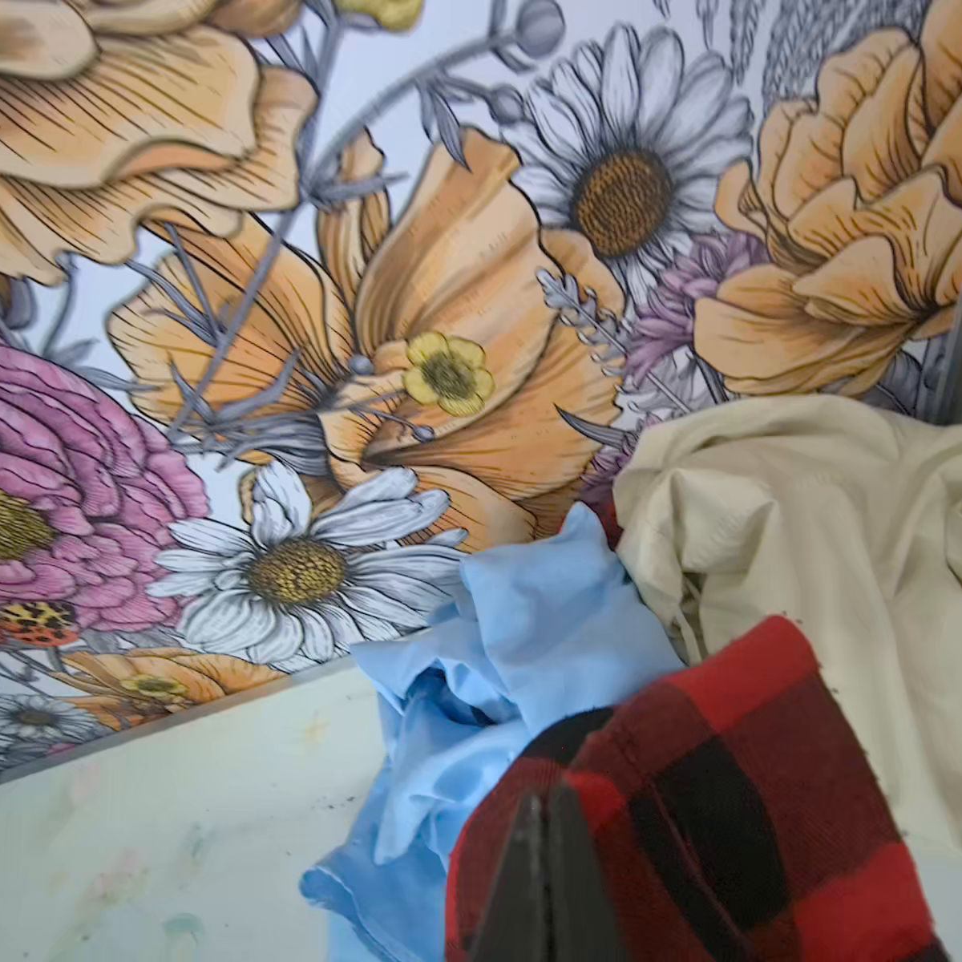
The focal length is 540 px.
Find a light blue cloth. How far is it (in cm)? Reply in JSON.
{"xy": [548, 643], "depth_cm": 34.3}
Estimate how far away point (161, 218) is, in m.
0.273
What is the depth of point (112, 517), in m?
0.421
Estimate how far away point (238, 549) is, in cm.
46.5
